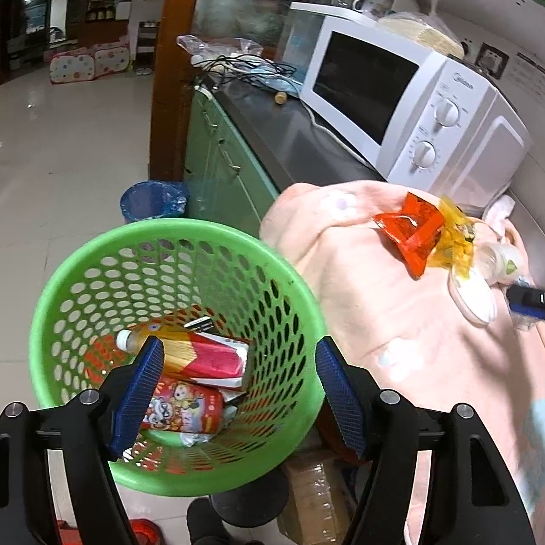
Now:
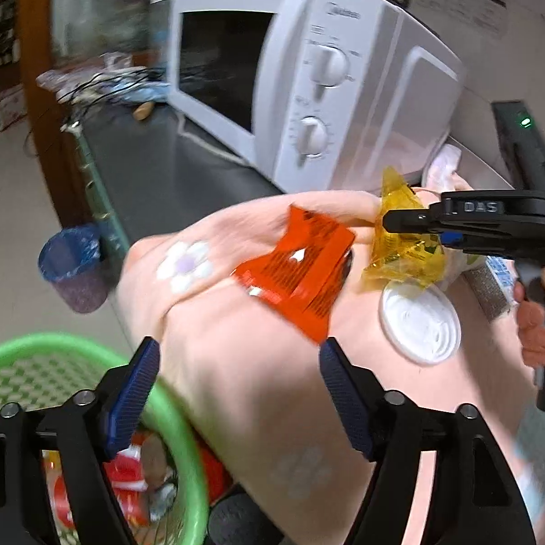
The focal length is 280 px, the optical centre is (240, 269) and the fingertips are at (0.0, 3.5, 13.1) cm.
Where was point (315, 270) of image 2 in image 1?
[421, 231]
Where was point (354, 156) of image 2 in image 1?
[446, 178]
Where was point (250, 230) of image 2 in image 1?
[380, 199]
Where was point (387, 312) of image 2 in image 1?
[452, 280]
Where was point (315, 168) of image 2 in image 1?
[422, 177]
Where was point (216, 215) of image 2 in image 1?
[361, 182]
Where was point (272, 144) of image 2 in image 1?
[394, 153]
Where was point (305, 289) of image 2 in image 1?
[414, 240]
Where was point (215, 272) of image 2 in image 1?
[357, 216]
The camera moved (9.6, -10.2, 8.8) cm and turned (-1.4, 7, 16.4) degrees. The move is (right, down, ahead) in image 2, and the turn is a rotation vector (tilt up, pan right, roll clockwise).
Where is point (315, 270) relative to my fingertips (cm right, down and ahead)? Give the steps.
In image 1: (421, 231)
Lens distortion: too large to triangulate
Depth by eye ≈ 19.8 cm
Right of the camera = (x − centre x) × depth ÷ focal length = (315 − 240) × 19.8 ÷ 280 = 5.3 cm
Down from the camera = (y − centre y) × depth ÷ focal length = (270 − 269) × 19.8 ÷ 280 = 0.1 cm
Offset = (right, down, depth) − fingertips = (5.3, 0.1, 19.8) − (0.0, 3.5, 13.1) = (5.3, -3.4, 6.7) cm
Between the fingers? no
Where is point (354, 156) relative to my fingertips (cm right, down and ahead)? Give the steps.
In image 1: (446, 178)
Lens distortion: too large to triangulate
Depth by eye ≈ 23.9 cm
Right of the camera ≈ 11.0 cm
Down from the camera ≈ -11.0 cm
Offset = (right, down, depth) − fingertips = (11.0, -11.0, 23.9) − (0.0, 3.5, 13.1) = (11.0, -14.5, 10.8) cm
Between the fingers? no
